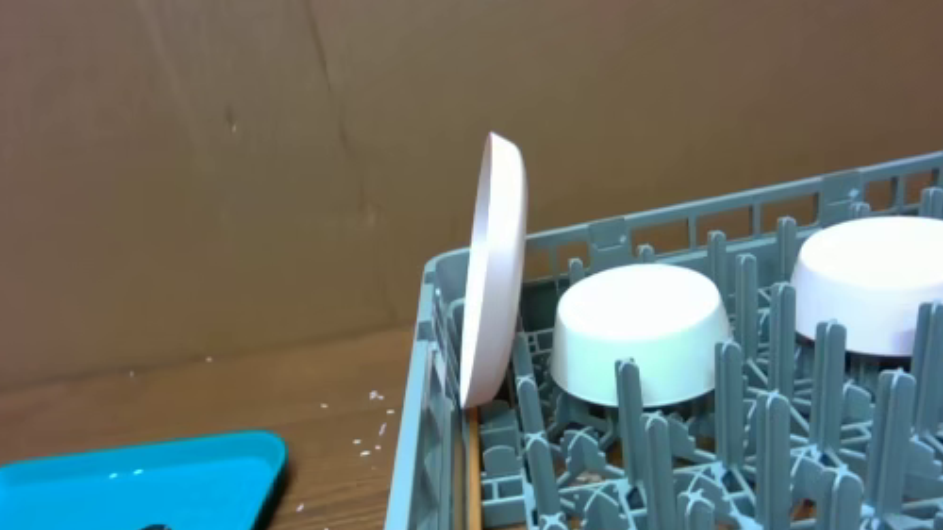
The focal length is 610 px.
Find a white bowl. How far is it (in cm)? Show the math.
Location: (642, 314)
Edge pixels: (554, 331), (728, 338)
Size in pixels = sqrt((728 - 554)^2 + (338 - 331)^2) = 174 px
Actual size: about 10.0 cm
Distance from the camera = focal length * actual size / size in pixels = 610 * 10.0 / 174 = 35.1 cm
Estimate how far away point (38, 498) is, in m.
0.486
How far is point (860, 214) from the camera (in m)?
0.488
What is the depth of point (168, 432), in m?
0.546
